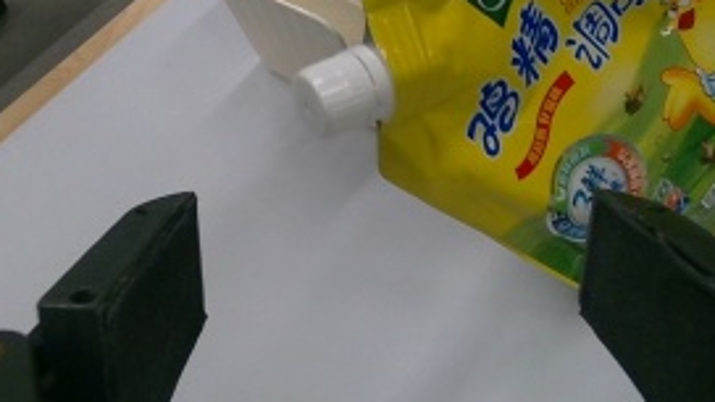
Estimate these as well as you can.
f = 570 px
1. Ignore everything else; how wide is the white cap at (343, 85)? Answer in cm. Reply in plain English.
The white cap at (343, 85): about 2.3 centimeters.
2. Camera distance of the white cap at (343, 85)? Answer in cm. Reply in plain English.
The depth is 14.3 centimeters.
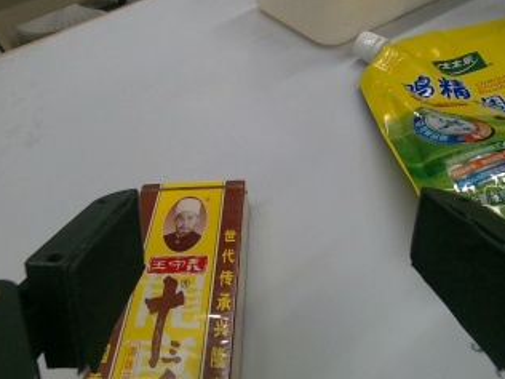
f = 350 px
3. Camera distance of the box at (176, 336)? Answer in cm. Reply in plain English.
The depth is 14.0 centimeters.
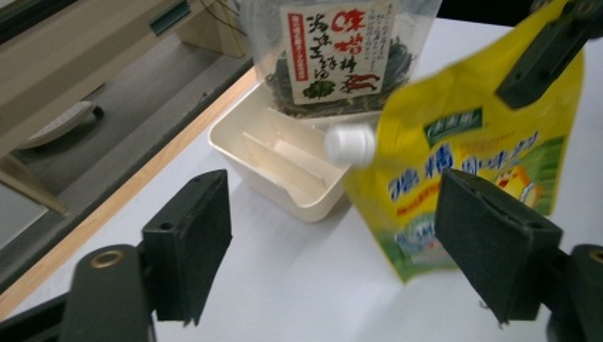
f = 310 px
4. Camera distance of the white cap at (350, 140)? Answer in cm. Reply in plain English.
The depth is 15.9 centimeters.
